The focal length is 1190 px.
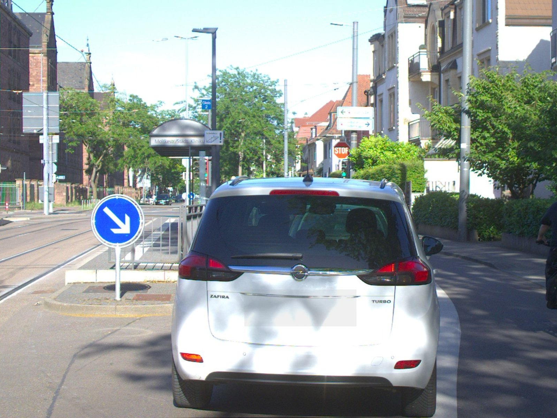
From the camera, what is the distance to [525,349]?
12.1 m

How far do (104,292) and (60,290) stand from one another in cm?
226

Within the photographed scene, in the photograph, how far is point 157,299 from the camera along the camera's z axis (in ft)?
49.6

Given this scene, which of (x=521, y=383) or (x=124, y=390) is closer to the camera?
(x=124, y=390)

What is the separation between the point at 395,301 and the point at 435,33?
60656 millimetres

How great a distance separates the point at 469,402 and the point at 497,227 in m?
25.5

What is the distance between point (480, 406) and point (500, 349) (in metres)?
3.51

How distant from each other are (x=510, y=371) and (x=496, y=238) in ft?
78.9

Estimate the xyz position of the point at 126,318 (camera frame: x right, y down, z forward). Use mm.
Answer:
(-1807, 1296, 14139)

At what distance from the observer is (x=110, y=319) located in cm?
1398

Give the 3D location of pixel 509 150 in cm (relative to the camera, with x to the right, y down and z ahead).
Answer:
(661, -167, 3418)

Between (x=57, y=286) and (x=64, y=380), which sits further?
(x=57, y=286)

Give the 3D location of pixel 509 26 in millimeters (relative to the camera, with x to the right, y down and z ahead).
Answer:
(9559, -7502, 49503)

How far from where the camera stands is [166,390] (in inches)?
365

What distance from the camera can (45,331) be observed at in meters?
12.9

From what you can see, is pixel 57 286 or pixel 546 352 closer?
pixel 546 352

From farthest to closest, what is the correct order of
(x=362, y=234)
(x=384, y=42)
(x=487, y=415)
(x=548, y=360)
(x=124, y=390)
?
(x=384, y=42), (x=548, y=360), (x=124, y=390), (x=487, y=415), (x=362, y=234)

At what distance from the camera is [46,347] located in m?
11.6

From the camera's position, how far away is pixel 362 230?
7.61m

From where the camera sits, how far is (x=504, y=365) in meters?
10.9

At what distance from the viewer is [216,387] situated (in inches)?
296

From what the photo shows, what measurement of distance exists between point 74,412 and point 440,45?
59.7 meters

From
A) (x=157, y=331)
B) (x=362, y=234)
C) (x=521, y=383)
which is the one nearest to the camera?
(x=362, y=234)
